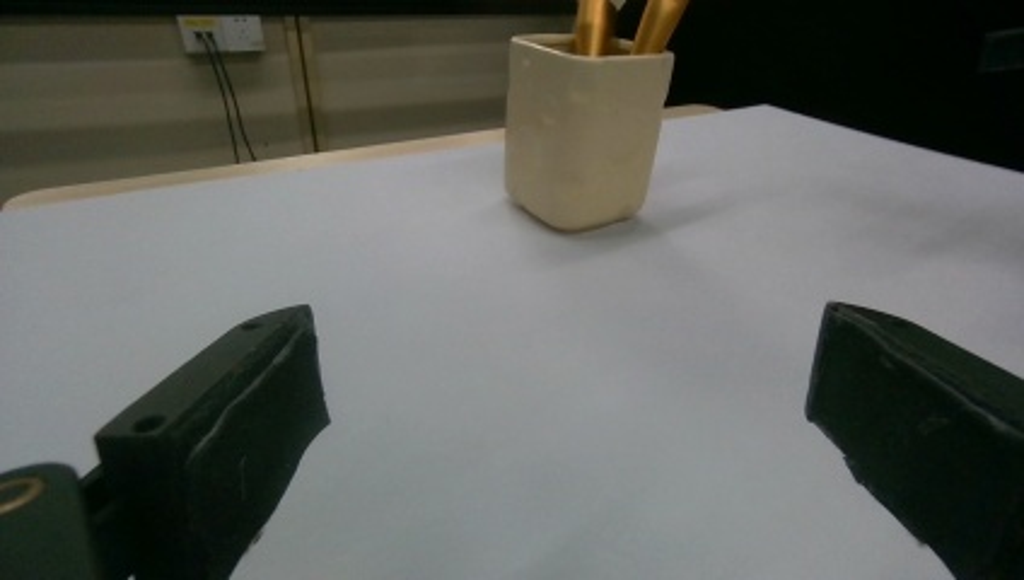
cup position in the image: <585, 129>
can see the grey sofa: No.
